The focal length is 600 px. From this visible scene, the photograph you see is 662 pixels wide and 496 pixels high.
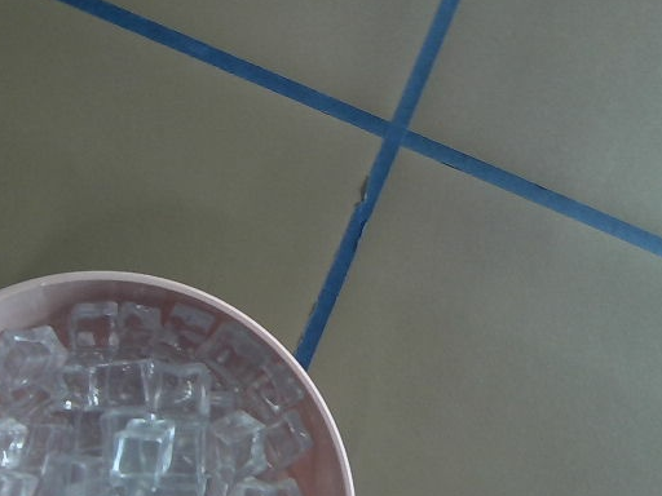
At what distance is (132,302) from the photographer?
0.285m

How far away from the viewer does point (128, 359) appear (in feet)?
0.913

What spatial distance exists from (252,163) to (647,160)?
0.753ft

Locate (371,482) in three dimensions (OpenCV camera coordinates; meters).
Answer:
(0.023, 0.131, 0.336)

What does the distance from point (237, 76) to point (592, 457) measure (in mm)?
297

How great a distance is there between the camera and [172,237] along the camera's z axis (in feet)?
1.096

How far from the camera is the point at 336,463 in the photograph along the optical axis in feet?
0.809

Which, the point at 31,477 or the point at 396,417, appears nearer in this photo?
the point at 31,477

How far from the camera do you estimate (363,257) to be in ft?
1.115

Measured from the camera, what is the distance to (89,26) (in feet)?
1.100

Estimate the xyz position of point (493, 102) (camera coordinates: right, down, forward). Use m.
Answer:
(0.094, -0.084, 0.347)

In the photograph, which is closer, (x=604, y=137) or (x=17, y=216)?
(x=17, y=216)

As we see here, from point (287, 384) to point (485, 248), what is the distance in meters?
0.146

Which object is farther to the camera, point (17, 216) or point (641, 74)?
point (641, 74)

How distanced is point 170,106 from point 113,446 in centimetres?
18.3

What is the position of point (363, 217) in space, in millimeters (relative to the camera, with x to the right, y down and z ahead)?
(19, -17, 341)

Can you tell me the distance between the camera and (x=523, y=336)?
344mm

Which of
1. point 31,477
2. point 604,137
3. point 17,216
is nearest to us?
point 31,477

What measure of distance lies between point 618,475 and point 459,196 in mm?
183

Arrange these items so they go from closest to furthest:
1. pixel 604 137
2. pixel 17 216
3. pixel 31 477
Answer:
pixel 31 477, pixel 17 216, pixel 604 137

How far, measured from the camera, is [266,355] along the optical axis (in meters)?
0.266

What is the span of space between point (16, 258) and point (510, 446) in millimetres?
296

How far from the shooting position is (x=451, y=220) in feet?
1.126
